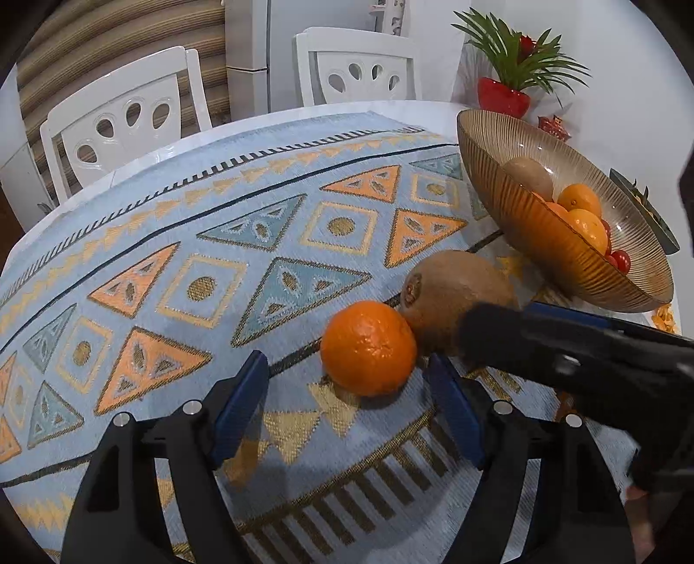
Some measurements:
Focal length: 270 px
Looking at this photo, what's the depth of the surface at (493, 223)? 8.0 inches
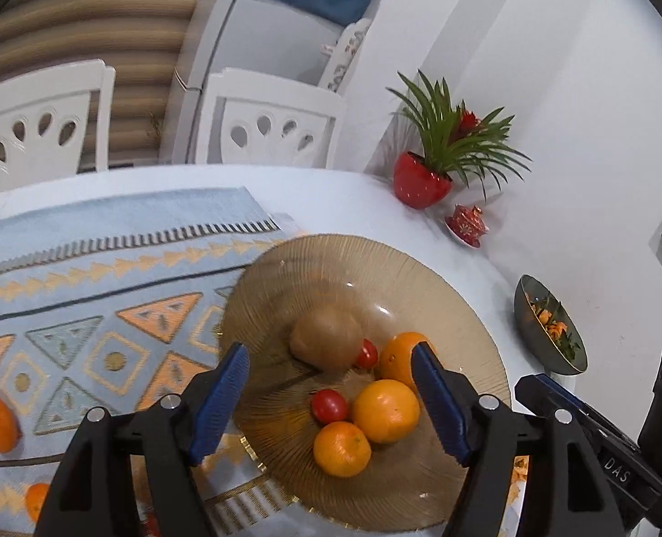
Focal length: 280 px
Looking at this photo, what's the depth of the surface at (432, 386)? 3.5 inches
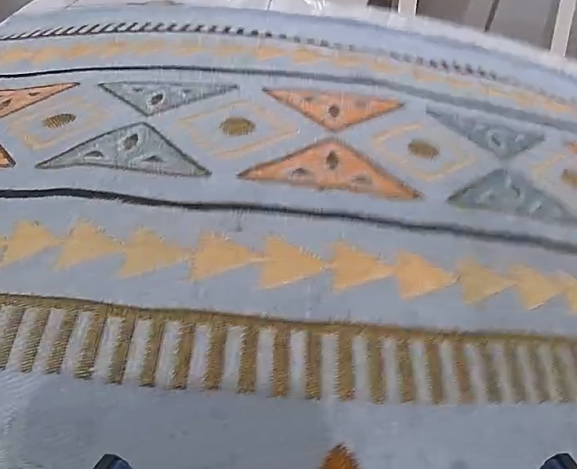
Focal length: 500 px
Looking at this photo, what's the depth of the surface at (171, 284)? 7.0 inches
